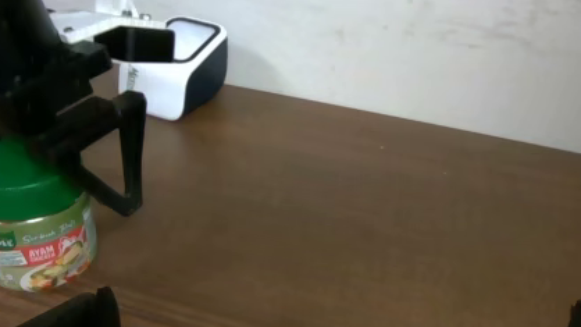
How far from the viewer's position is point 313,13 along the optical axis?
0.581 m

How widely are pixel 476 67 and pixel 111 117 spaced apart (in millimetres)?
460

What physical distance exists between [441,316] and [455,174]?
220 millimetres

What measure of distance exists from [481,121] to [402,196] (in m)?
0.226

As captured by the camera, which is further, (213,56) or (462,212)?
(213,56)

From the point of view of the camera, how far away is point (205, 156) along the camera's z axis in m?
0.482

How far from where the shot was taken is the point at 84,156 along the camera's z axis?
1.512ft

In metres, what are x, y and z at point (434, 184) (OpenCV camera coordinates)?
(0.156, 0.023, 0.479)

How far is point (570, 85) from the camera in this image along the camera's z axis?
545mm

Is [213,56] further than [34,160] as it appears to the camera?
Yes

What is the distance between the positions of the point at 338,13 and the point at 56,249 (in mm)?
425

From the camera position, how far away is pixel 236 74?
2.128 feet

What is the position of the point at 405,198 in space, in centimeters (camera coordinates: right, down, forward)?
(11.6, 3.5, 44.9)

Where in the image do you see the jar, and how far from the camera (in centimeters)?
[25,217], 27.9 centimeters

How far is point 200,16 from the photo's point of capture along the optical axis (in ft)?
2.036

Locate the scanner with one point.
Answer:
(175, 61)

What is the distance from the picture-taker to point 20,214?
277 mm

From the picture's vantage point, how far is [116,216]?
38.7 cm

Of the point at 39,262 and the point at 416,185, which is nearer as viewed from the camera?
the point at 39,262
